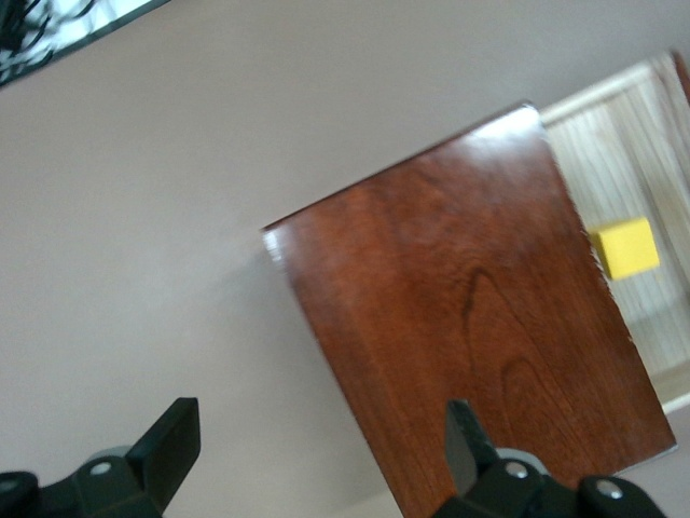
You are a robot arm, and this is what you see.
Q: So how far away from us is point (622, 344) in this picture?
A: 14.6 in.
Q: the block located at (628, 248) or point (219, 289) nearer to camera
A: The block located at (628, 248).
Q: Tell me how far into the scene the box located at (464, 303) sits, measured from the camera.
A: 14.7 in.
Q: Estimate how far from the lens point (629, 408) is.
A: 14.8 in.
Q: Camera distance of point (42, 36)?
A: 22.6 in.
